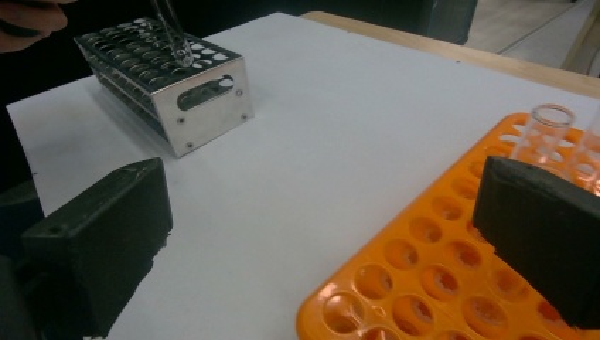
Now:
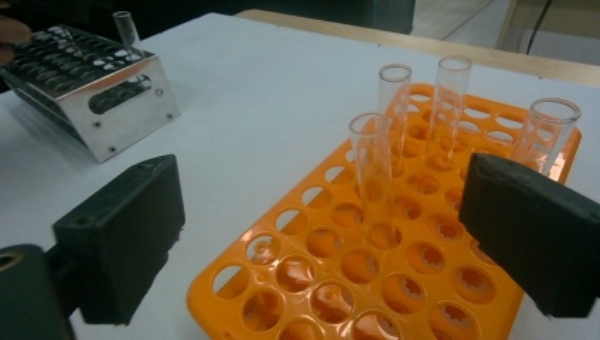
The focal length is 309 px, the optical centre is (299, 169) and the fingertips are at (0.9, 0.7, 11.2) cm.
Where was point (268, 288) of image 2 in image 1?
[384, 327]
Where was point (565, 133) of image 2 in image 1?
out of view
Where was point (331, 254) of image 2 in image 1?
[450, 298]
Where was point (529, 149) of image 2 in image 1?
out of view
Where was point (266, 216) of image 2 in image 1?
[373, 244]
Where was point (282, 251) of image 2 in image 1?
[395, 287]
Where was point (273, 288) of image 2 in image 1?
[390, 328]
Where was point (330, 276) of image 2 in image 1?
[453, 325]
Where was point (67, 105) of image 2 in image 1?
[159, 100]
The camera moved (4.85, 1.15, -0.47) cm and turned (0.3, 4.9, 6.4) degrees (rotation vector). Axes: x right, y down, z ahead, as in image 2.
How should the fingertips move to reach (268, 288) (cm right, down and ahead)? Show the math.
Same point in image 1: (384, 327)
Lens distortion: small
Without the rotation = (384, 327) rotated by (-0.3, -4.9, -6.4) degrees = (373, 317)
Shift in x = 373 - 268 = 105 px
Pixels from centre = 373 - 299 = 74 px
Depth = (focal length · move right - pixels from centre · move ahead) / shift = (309 · 4.85 - 74 · (-0.47)) / 105 = (1498.65 - (-34.78)) / 105 = 1533.43 / 105 = 14.6 cm
Right of the camera = (x - centre x) · depth / focal length = (268 - 299) · 14.6 / 309 = -1.5 cm
Down from the camera = (y - centre y) · depth / focal length = (288 - 169) · 14.6 / 309 = 5.6 cm
Offset = (right, down, depth) - fingertips = (-1.5, 5.6, 14.6) - (0.9, 0.7, 11.2) = (-2.4, 4.9, 3.4) cm
Would closing now pinch that exact spot? no
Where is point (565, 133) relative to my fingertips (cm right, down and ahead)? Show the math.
Same point in image 1: out of view, so can't triangulate
Depth by eye ≈ 11.2 cm
Right of the camera = (x - centre x) · depth / focal length = (565 - 299) · 11.2 / 309 = 9.6 cm
Down from the camera = (y - centre y) · depth / focal length = (133 - 169) · 11.2 / 309 = -1.3 cm
Offset = (right, down, depth) - fingertips = (9.6, -1.3, 11.2) - (0.9, 0.7, 11.2) = (8.7, -2.0, 0.0) cm
Would closing now pinch that exact spot? no
